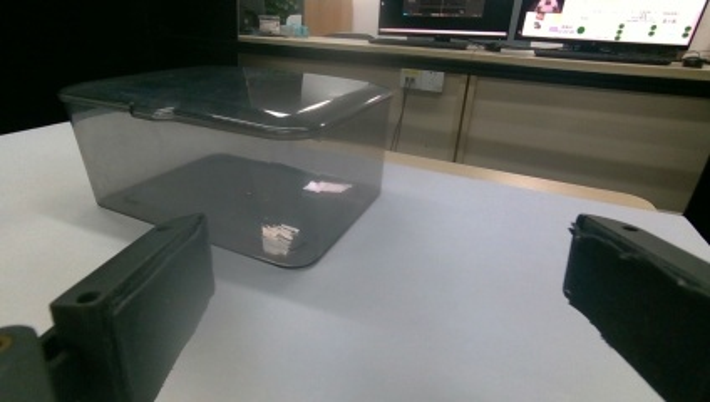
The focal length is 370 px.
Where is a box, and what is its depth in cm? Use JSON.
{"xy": [226, 154], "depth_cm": 23.0}
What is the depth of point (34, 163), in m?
0.41
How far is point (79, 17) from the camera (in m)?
1.19
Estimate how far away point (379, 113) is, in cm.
30.5
